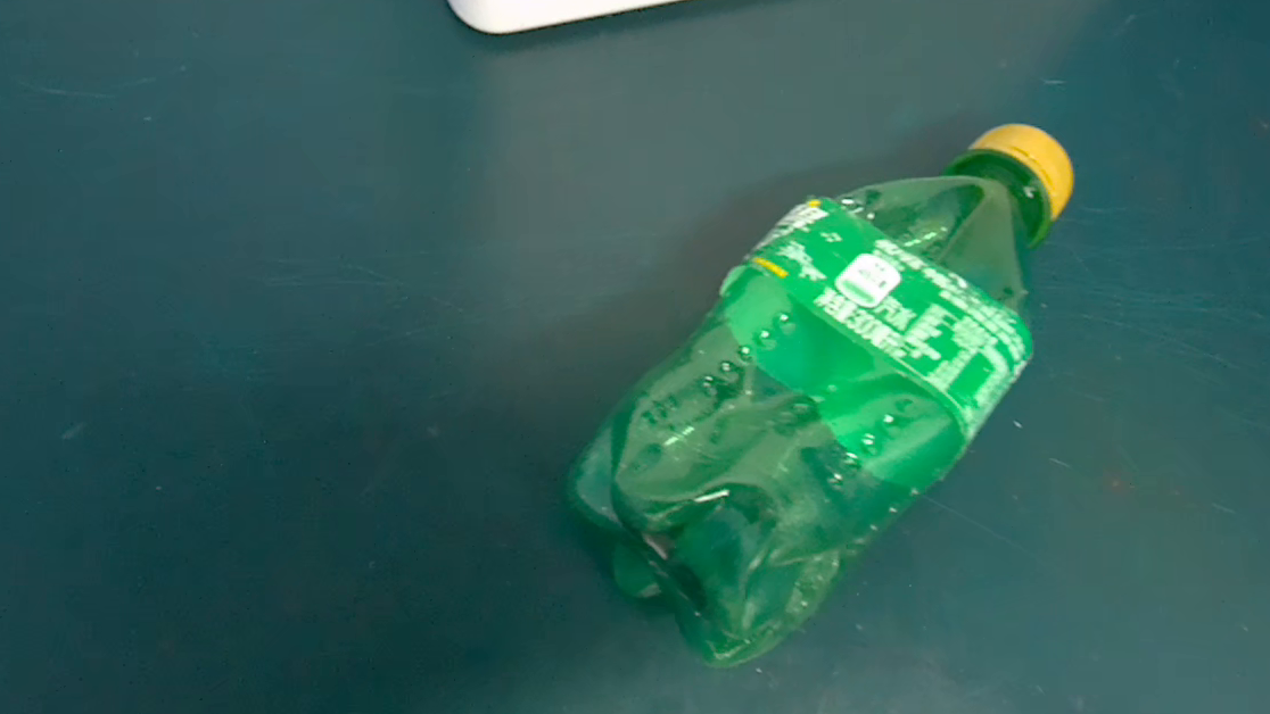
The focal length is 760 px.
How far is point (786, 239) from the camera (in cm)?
18.8
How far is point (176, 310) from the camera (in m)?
0.19
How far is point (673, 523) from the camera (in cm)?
15.0
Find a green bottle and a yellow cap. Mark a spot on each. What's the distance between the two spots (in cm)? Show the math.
Green bottle: at (830, 390), depth ≈ 17.1 cm
Yellow cap: at (1012, 139), depth ≈ 20.6 cm
Difference in the image plane ≈ 8.6 cm
Depth difference = 20.6 - 17.1 = 3.5 cm
Total distance = √(difference in the image plane² + depth difference²) = √(8.6² + 3.5²) = 9.3 cm
